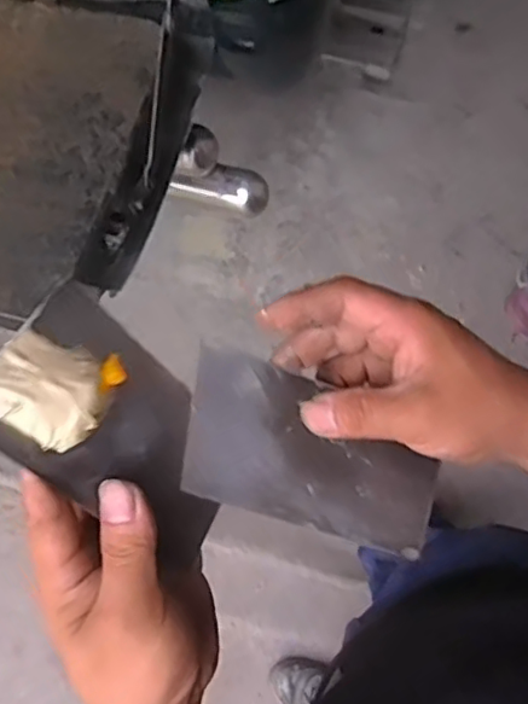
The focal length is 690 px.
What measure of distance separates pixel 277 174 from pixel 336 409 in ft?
4.600

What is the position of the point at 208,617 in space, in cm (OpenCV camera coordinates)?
(-2.7, 12.8, 32.1)

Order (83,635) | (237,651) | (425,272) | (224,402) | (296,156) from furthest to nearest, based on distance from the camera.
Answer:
(296,156)
(425,272)
(237,651)
(224,402)
(83,635)

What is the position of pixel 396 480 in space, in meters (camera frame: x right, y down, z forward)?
(0.067, 0.065, 0.345)

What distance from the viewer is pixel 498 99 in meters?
1.744

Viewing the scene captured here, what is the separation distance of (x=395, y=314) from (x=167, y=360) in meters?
1.253

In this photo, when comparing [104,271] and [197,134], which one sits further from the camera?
[197,134]

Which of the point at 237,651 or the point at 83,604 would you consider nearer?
the point at 83,604

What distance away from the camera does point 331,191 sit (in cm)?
162.9

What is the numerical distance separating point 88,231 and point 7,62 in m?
0.285

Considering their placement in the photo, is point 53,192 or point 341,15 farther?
point 341,15

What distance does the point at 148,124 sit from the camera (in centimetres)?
89.0

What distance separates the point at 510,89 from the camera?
1772 mm

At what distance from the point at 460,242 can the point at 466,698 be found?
55.99 inches

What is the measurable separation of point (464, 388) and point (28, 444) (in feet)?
0.634

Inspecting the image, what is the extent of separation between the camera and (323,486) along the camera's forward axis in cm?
33.9

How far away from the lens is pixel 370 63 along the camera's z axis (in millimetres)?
1842

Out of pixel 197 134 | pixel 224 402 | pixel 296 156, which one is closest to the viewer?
pixel 224 402

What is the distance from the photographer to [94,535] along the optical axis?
11.13 inches

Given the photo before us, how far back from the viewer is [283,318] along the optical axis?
1.108 ft

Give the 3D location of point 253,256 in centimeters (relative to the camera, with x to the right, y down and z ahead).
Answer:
(-2.4, -20.7, 159.5)

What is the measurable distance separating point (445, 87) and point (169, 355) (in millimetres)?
958

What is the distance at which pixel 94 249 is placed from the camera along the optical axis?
2.740ft
